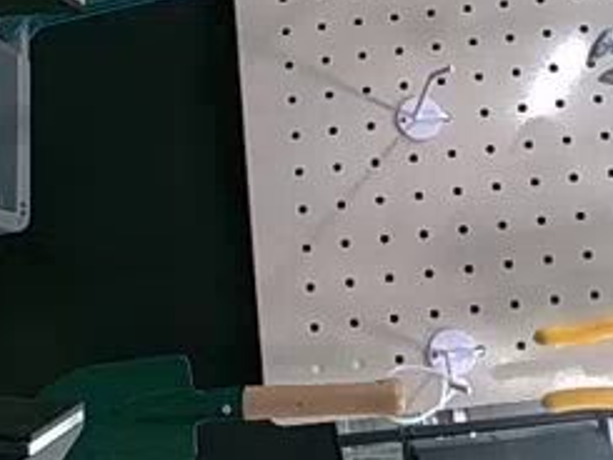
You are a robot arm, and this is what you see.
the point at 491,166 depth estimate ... 39.5 centimeters
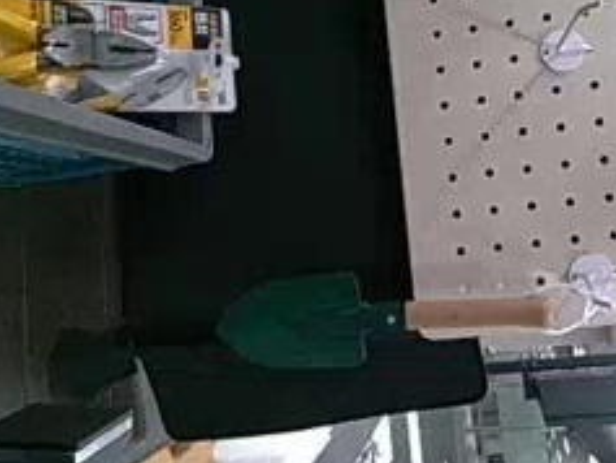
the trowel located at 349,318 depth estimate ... 36.7 centimeters
